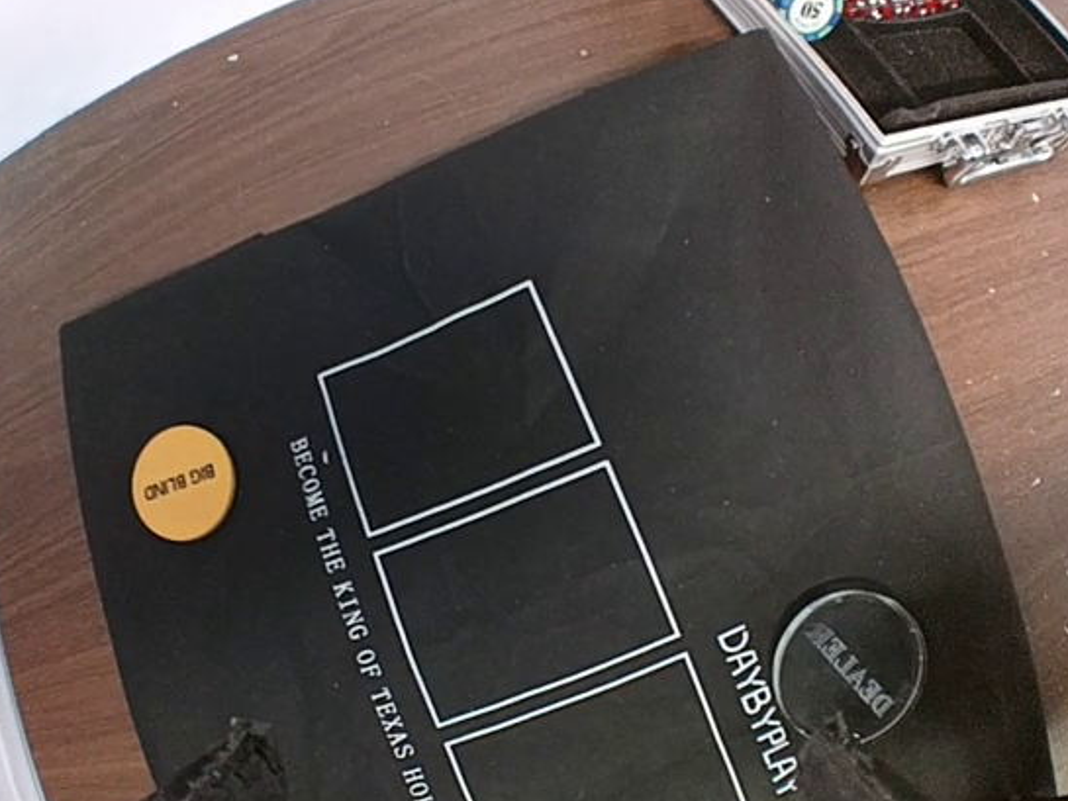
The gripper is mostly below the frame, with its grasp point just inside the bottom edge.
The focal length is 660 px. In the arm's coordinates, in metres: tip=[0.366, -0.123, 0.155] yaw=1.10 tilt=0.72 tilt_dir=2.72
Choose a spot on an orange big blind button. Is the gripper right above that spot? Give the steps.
Orange big blind button: pixel (185, 478)
Spot straight below the gripper: (562, 685)
Error right in the image ≈ -0.158 m
Error up in the image ≈ 0.077 m
Image right, in the arm's axes = (cos(yaw), sin(yaw)) = (cos(1.10), sin(1.10)) = (0.454, 0.891)
Image up, in the arm's axes = (-sin(yaw), cos(yaw)) = (-0.891, 0.454)
Move = error right * image right + error up * image up = -0.158 * (0.454, 0.891) + 0.077 * (-0.891, 0.454) = (-0.140, -0.106) m
Target = tip + move = (0.366, -0.123) + (-0.140, -0.106) = (0.226, -0.229) m
Length of the move = sqrt((-0.140)^2 + (-0.106)^2) = 0.176 m
Lined up (within 0.02 m)? 0.176 >= 0.02, so no
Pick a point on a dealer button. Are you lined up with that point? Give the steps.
Dealer button: pixel (849, 657)
Spot straight below the gripper: (562, 685)
Error right in the image ≈ 0.109 m
Error up in the image ≈ 0.004 m
Image right, in the arm's axes = (cos(yaw), sin(yaw)) = (cos(1.10), sin(1.10)) = (0.454, 0.891)
Image up, in the arm's axes = (-sin(yaw), cos(yaw)) = (-0.891, 0.454)
Move = error right * image right + error up * image up = 0.109 * (0.454, 0.891) + 0.004 * (-0.891, 0.454) = (0.046, 0.099) m
Target = tip + move = (0.366, -0.123) + (0.046, 0.099) = (0.412, -0.024) m
Length of the move = sqrt(0.046^2 + 0.099^2) = 0.109 m
Lined up (within 0.02 m)? 0.109 >= 0.02, so no
